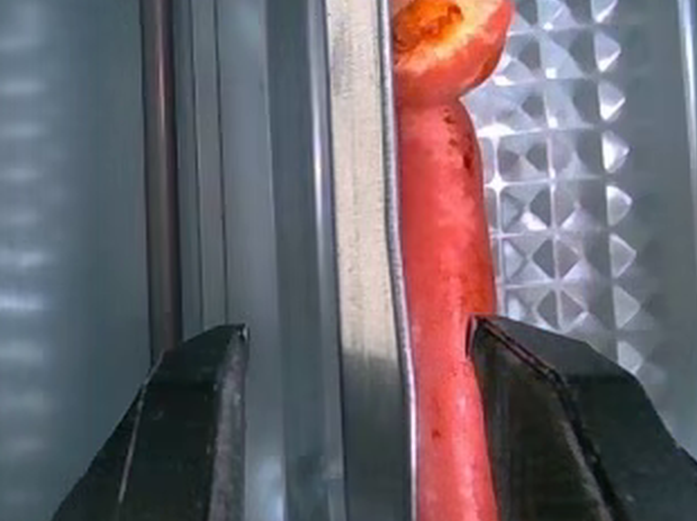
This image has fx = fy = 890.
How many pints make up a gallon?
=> 8 pints
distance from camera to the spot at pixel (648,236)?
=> 0.300 m
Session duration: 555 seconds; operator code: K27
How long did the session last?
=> 555 seconds
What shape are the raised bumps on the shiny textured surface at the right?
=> Small pyramids
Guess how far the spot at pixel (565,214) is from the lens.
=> 0.302 m
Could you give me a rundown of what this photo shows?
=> Two dark gripper fingers reach in from the bottom of the view, over smooth metal surfaces and a raised metal divider. Between the divider and a shiny textured panel lies a long, reddish, sausage-like item, with another reddish piece at its top end.
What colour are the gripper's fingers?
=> Black
